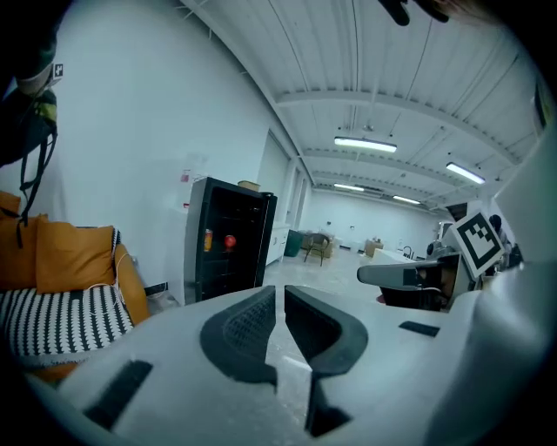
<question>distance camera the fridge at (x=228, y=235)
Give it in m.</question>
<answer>0.88 meters or so.</answer>
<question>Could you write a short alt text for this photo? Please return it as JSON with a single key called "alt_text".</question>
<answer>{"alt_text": "Wide-angle view past a gripper's dark fingers into a bright white room with a sofa and an industrial-style ceiling"}</answer>
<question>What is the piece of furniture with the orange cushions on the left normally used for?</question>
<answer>Sitting and relaxing</answer>
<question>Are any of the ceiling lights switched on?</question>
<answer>Yes, several of the ceiling lights are glowing.</answer>
